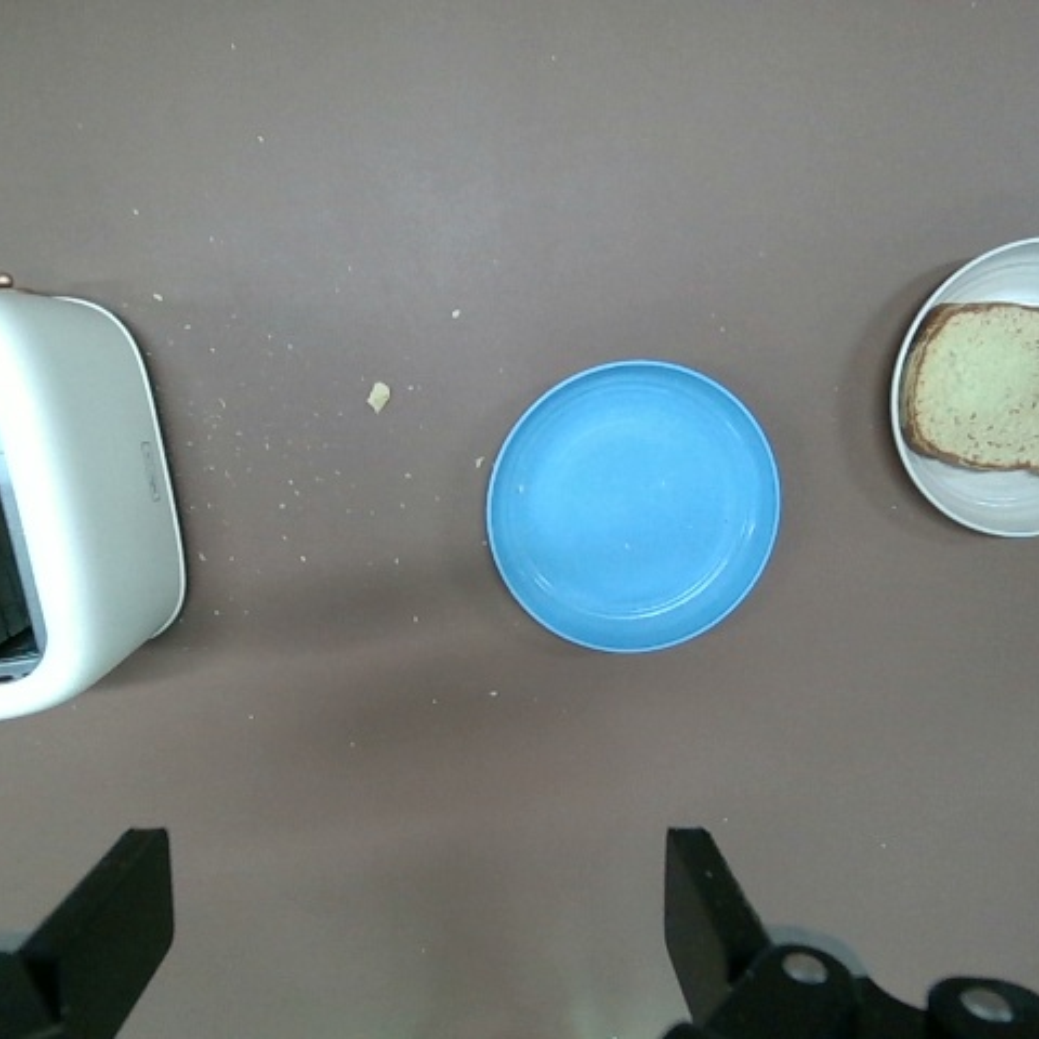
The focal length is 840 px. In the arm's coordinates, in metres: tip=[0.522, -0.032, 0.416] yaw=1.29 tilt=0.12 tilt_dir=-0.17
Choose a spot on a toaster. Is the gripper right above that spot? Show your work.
Toaster: pixel (14, 401)
Where the gripper would land: (450, 490)
Offset right in the image ≈ -0.207 m
Offset up in the image ≈ 0.076 m
Image right, in the arm's axes = (cos(yaw), sin(yaw)) = (cos(1.29), sin(1.29)) = (0.277, 0.961)
Image up, in the arm's axes = (-sin(yaw), cos(yaw)) = (-0.961, 0.277)
Move = offset right · image right + offset up · image up = -0.207 · (0.277, 0.961) + 0.076 · (-0.961, 0.277) = (-0.130, -0.178) m
Goal = tip + move = (0.522, -0.032) + (-0.130, -0.178) = (0.392, -0.210) m
Length of the move = √((-0.130)² + (-0.178)²) = 0.220 m
Lined up (within 0.02 m)? 0.220 ≥ 0.02, so no
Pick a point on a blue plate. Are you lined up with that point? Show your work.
Blue plate: pixel (633, 496)
Where the gripper would land: (450, 490)
Offset right in the image ≈ 0.126 m
Offset up in the image ≈ -0.007 m
Image right, in the arm's axes = (cos(yaw), sin(yaw)) = (cos(1.29), sin(1.29)) = (0.277, 0.961)
Image up, in the arm's axes = (-sin(yaw), cos(yaw)) = (-0.961, 0.277)
Move = offset right · image right + offset up · image up = 0.126 · (0.277, 0.961) + (-0.007) · (-0.961, 0.277) = (0.042, 0.119) m
Goal = tip + move = (0.522, -0.032) + (0.042, 0.119) = (0.564, 0.087) m
Length of the move = √(0.042² + 0.119²) = 0.126 m
Lined up (within 0.02 m)? 0.126 ≥ 0.02, so no
